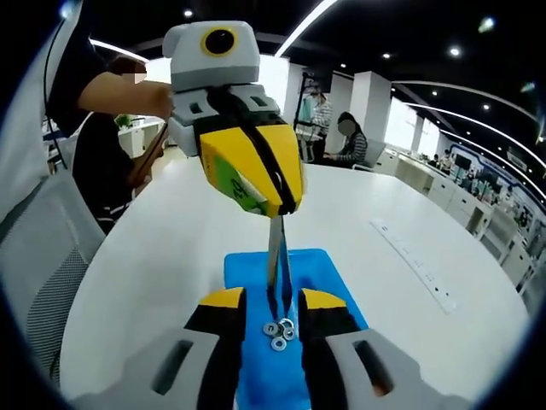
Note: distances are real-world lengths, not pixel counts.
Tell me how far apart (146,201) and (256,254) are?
32.5 cm

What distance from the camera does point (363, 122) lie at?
3.391 meters

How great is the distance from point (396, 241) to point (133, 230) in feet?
1.782

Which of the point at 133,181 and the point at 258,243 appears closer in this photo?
the point at 258,243

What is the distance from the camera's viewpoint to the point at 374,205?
486 mm

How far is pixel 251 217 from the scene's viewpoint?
35.3cm

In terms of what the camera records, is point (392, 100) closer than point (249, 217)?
No

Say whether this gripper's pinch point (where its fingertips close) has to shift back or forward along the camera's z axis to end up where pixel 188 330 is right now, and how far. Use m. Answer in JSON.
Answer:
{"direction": "back", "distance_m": 0.066}

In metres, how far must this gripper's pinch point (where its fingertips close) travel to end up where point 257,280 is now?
0.091

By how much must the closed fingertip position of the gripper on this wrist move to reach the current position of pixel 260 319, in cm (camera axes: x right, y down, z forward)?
(-1.9, 6.0, 4.8)

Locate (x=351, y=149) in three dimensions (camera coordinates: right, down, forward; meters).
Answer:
(0.862, -0.673, 1.807)

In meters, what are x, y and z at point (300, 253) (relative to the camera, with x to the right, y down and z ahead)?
(0.032, 0.053, 0.209)

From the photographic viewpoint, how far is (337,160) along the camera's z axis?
1.885 m

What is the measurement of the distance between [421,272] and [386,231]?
0.452 ft

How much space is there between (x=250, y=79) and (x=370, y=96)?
4.386 m

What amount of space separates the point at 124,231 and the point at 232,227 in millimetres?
214

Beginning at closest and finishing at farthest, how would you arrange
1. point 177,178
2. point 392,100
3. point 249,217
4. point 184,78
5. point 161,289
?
1. point 184,78
2. point 161,289
3. point 249,217
4. point 177,178
5. point 392,100

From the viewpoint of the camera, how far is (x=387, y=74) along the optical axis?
263.0cm

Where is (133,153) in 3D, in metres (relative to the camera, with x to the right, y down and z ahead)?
(-2.435, -0.968, 2.306)

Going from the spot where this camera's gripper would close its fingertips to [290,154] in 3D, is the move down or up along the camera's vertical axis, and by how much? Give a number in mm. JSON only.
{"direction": "up", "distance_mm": 87}

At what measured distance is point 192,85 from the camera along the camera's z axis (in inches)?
4.30

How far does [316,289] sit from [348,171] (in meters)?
0.701

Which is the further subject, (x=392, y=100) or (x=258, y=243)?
(x=392, y=100)

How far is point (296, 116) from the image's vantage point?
1.707 m

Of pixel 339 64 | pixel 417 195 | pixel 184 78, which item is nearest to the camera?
pixel 184 78

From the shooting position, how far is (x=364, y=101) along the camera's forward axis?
318.3cm

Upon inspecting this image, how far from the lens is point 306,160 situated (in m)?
2.296
